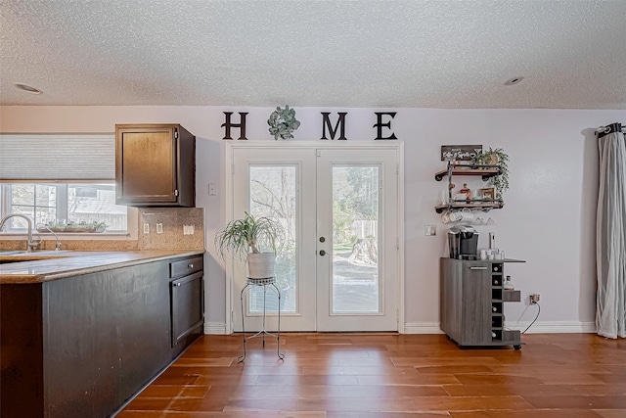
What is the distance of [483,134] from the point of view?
11.2 feet

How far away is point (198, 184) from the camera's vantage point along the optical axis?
3.36m

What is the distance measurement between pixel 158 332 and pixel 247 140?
2002mm

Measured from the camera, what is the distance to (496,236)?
132 inches

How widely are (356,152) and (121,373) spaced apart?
9.00ft

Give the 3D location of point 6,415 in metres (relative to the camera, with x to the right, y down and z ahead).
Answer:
(-1.36, 0.92, 1.38)

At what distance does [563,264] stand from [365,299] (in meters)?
2.19

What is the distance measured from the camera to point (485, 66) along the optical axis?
2510 mm

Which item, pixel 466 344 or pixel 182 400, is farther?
pixel 466 344

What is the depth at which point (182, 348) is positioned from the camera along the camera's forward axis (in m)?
2.80

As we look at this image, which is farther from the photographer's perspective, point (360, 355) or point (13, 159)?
point (13, 159)

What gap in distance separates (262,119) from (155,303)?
2.08m

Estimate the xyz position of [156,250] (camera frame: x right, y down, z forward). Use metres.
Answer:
(-1.63, 0.43, 3.23)

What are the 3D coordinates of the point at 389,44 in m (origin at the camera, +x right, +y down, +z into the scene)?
(0.55, -1.17, 2.21)

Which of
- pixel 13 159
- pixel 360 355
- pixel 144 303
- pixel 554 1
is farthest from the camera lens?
pixel 13 159

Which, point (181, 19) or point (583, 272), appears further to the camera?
point (583, 272)

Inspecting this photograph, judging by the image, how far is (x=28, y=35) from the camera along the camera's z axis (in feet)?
6.87

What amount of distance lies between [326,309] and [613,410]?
2241 millimetres

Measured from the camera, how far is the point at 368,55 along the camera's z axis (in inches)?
92.9

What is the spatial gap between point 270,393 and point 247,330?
1259 millimetres

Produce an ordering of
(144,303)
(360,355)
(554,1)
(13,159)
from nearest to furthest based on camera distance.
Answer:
(554,1) → (144,303) → (360,355) → (13,159)

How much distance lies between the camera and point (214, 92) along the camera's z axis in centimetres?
303

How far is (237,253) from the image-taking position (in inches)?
132
